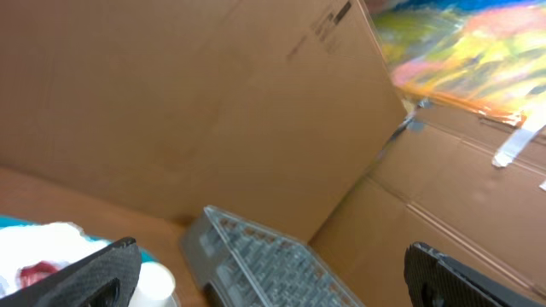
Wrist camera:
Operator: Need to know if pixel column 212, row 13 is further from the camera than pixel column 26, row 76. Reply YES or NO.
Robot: YES
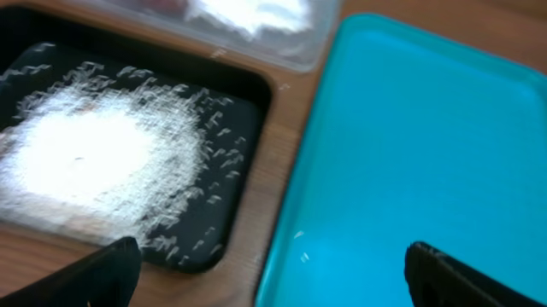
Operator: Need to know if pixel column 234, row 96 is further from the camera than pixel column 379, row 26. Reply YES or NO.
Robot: NO
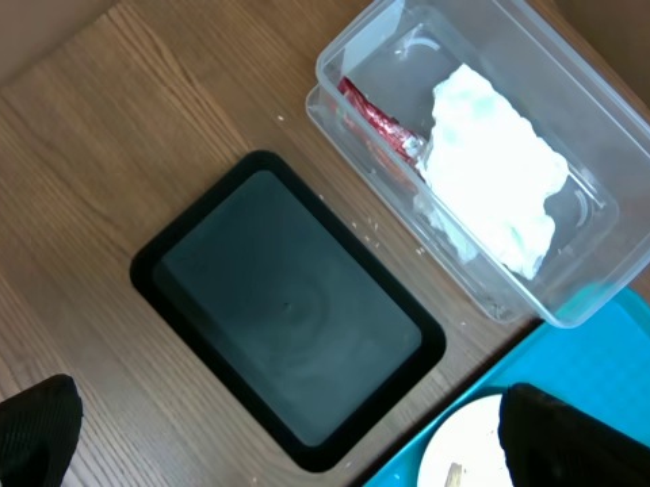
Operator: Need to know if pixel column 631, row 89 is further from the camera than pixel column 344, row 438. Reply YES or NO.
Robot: YES
